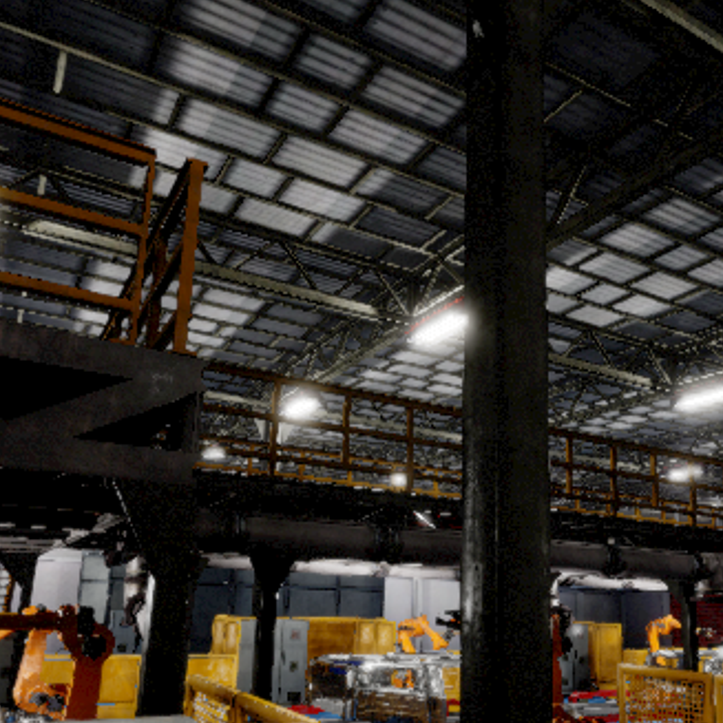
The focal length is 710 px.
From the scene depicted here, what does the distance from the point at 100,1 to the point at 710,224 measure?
380 inches

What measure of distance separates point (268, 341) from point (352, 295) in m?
3.80

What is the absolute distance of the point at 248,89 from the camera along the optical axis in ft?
32.2

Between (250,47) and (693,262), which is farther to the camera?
(693,262)

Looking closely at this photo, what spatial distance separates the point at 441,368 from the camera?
19.9 metres

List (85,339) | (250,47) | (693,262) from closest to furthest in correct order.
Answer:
(85,339) → (250,47) → (693,262)

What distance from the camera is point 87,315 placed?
57.5 ft

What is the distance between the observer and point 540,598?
13.8 feet

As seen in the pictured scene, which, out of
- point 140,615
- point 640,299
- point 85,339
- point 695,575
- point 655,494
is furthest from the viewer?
point 640,299

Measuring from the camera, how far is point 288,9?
8487 mm

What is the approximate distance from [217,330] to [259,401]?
3093 mm

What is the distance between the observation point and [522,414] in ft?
14.9

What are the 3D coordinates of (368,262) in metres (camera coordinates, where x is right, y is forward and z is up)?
(0.18, 13.95, 1.81)

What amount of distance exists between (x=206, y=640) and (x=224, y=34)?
19561 millimetres

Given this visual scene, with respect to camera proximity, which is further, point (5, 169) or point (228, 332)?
point (228, 332)

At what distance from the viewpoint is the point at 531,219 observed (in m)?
5.04

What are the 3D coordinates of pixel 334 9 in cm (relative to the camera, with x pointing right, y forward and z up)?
(-26, 852, 384)

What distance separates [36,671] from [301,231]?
8630 mm

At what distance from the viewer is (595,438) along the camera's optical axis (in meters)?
11.5

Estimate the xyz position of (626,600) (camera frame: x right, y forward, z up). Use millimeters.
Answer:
(17599, 44113, -15869)

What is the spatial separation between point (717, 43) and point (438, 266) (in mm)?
6922

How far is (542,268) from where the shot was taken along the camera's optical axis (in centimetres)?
497
